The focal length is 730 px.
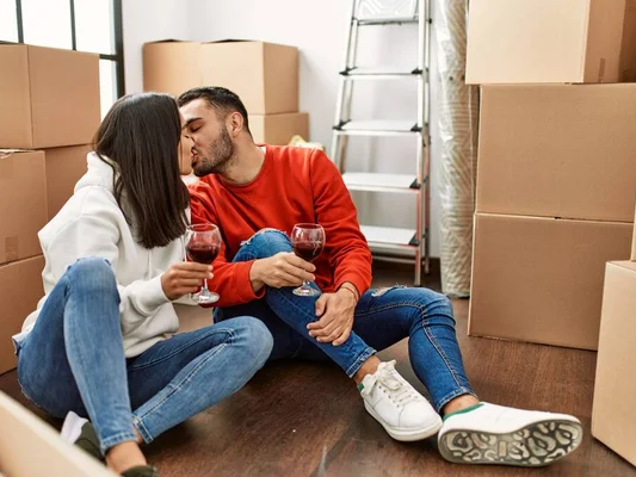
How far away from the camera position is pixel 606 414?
5.86 feet

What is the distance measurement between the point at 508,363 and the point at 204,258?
1234 mm

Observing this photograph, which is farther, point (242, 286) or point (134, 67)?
point (134, 67)

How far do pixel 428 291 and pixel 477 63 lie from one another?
0.98 m

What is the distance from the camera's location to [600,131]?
244 cm

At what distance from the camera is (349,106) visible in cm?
381

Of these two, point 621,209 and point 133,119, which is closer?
point 133,119

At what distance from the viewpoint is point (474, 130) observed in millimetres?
3259

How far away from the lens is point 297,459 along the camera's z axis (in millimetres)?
1739

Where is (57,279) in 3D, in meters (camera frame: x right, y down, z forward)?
(-0.60, 0.09, 1.68)

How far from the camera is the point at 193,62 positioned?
363 cm

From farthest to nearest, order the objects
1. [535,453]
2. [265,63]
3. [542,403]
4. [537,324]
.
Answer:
1. [265,63]
2. [537,324]
3. [542,403]
4. [535,453]

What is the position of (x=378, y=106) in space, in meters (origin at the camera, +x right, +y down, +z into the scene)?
(0.31, -0.67, 3.76)

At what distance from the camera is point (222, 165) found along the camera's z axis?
7.04 ft

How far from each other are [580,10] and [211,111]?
1.24 m

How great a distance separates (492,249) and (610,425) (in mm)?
936

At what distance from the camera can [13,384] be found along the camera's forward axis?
7.20 feet

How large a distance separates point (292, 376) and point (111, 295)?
882 mm

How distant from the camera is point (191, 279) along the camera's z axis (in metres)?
1.61

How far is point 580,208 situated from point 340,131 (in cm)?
141

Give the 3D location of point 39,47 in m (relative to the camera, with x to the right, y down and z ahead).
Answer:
(-0.89, -0.61, 2.34)

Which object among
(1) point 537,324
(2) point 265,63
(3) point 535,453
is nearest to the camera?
(3) point 535,453

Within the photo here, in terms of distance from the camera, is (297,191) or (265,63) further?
(265,63)
